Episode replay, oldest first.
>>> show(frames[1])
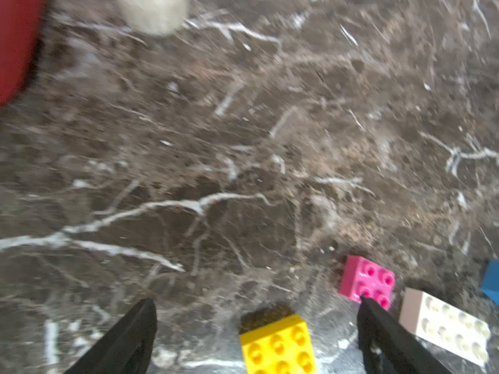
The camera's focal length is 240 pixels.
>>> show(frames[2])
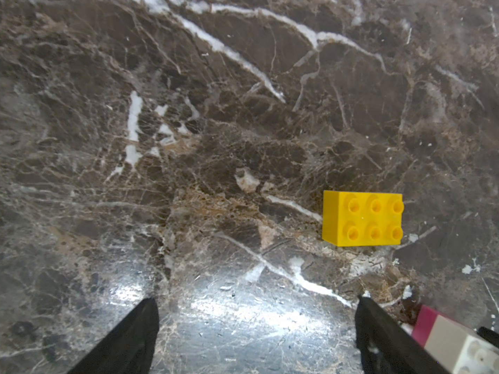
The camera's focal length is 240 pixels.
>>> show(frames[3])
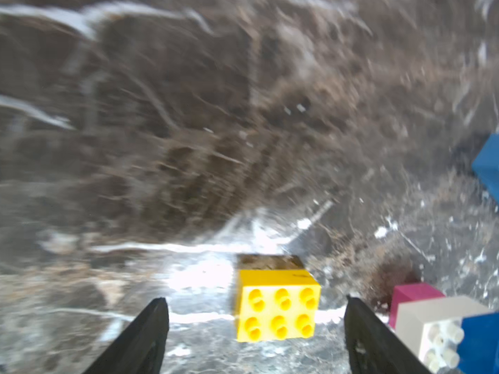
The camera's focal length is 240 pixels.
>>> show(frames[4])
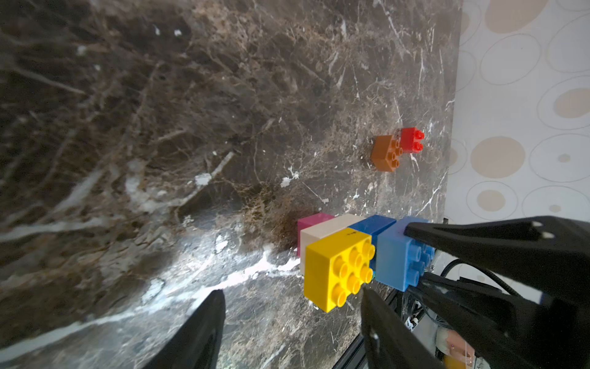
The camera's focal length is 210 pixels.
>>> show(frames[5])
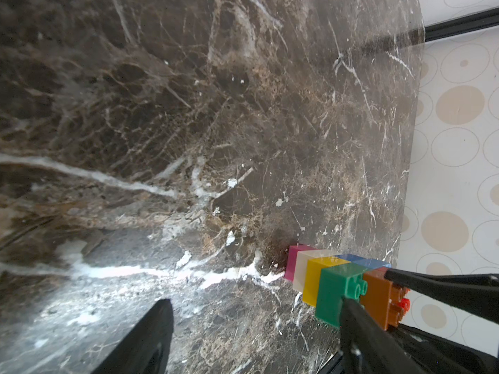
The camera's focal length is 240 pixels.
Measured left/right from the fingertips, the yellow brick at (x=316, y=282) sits 4.5 cm right.
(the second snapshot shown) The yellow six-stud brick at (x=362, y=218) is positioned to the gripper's right.
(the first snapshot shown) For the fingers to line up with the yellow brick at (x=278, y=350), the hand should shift 1.6 cm right.
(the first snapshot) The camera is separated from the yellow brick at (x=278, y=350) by 16.2 cm.
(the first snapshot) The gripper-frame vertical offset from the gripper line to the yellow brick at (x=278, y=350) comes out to 8.4 cm down.
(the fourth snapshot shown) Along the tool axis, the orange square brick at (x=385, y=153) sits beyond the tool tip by 17.0 cm.
